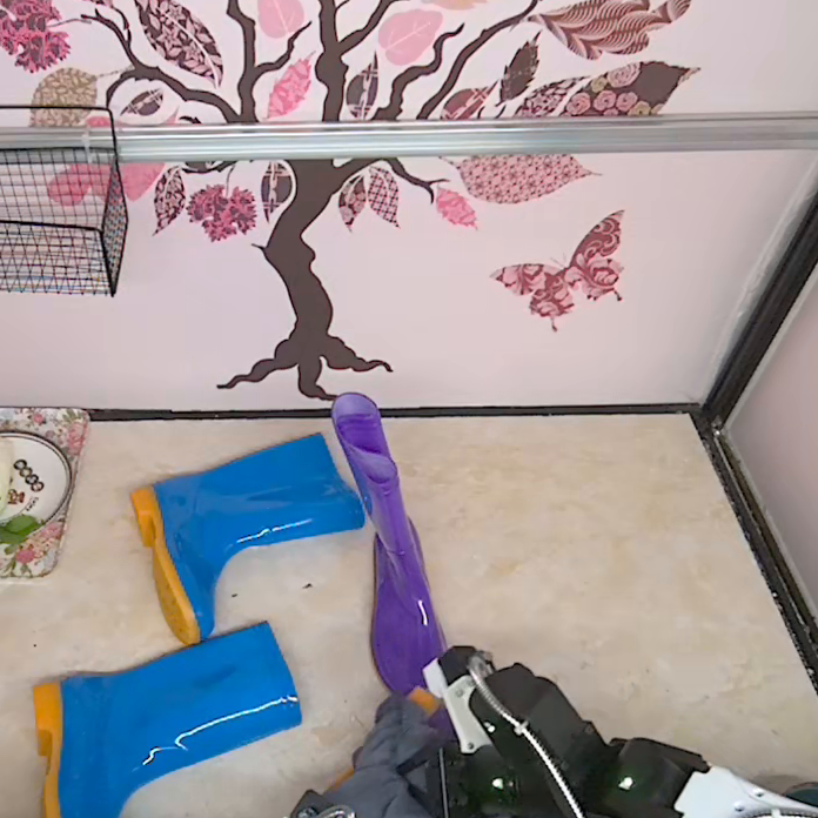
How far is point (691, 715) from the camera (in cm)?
93.8
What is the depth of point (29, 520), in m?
1.087
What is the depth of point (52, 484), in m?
1.132
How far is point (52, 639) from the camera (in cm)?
100.2
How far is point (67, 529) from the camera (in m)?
1.094
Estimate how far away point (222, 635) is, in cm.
99.4
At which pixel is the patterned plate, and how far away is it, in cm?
(40, 480), 114.5 cm
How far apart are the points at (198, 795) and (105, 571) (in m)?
0.307
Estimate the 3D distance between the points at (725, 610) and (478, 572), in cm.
29.3
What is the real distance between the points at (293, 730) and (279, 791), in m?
0.064
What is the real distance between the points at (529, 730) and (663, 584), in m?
0.521
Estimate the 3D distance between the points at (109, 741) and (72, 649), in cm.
15.3
